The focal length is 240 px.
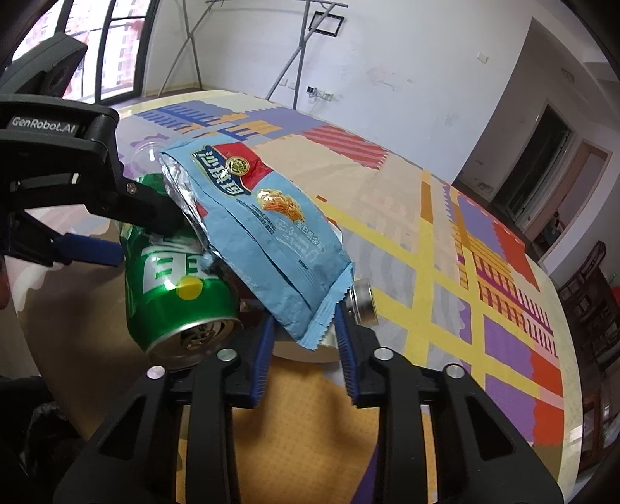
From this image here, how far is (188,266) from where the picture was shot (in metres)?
0.094

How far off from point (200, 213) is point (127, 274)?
5.0 cm

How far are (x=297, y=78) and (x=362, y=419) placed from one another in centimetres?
232.7

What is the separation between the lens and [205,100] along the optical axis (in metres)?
0.488

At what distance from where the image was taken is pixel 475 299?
9.91 inches

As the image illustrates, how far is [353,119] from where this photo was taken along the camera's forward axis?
200.8 centimetres

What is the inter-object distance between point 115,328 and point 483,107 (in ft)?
8.145

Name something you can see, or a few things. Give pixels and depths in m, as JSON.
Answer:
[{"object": "small metal tin", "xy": [362, 302], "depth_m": 0.143}, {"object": "light blue snack bag", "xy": [256, 229], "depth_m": 0.111}]

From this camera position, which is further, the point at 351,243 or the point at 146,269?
the point at 351,243

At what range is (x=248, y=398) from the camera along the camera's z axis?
6.1 cm

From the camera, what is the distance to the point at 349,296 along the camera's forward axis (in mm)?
143

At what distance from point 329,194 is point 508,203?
436.5 centimetres

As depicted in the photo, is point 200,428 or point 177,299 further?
point 177,299

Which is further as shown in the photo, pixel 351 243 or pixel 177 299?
pixel 351 243

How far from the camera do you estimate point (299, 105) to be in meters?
2.101

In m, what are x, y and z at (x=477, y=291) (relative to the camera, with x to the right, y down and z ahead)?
(0.232, 0.052, 0.265)

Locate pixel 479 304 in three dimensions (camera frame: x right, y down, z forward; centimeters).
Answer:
(22.2, 6.6, 24.8)

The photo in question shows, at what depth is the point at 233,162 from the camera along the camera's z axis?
124 millimetres
